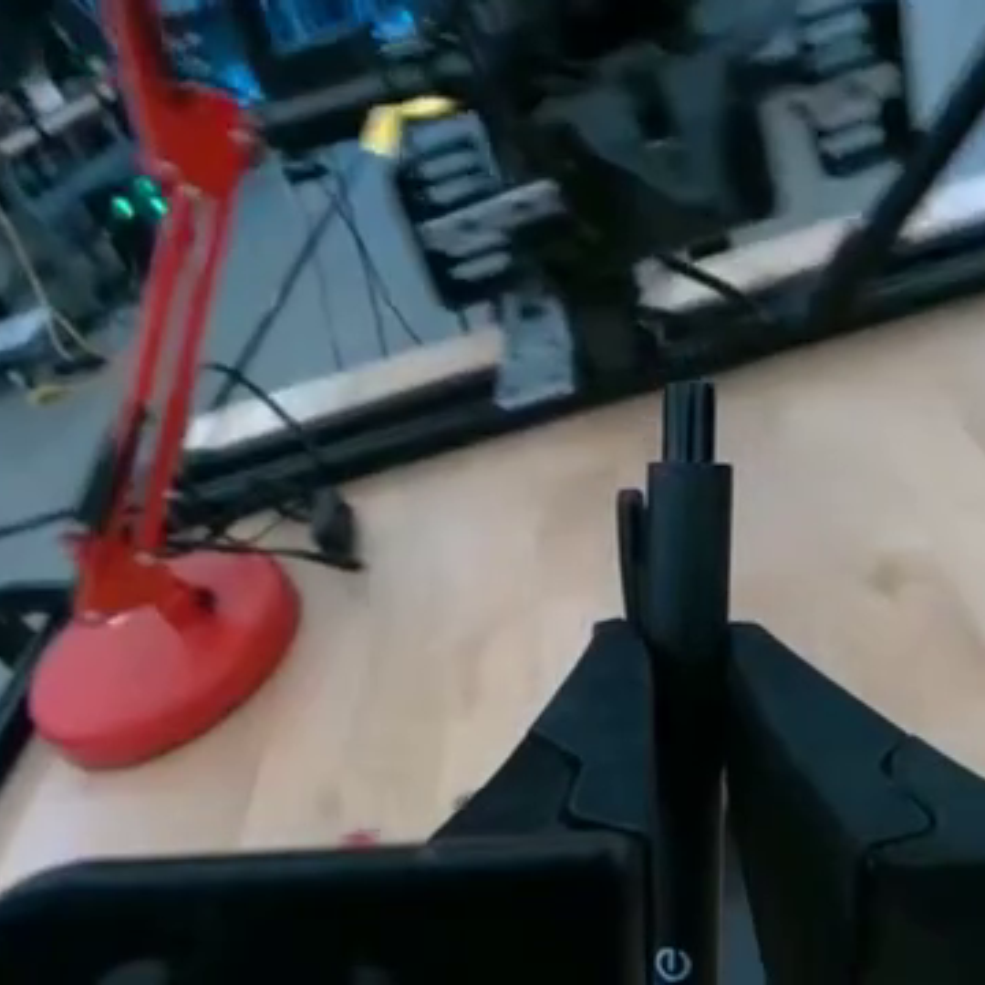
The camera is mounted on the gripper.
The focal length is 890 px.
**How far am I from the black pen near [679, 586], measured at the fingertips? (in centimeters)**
1.4

